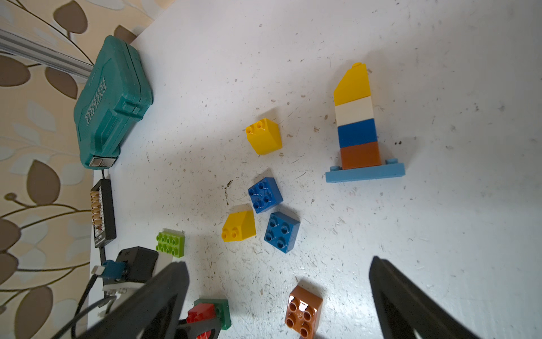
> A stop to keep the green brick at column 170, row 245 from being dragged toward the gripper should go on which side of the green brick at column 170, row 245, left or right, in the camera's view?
right
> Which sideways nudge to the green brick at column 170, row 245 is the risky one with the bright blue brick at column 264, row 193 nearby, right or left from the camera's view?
right
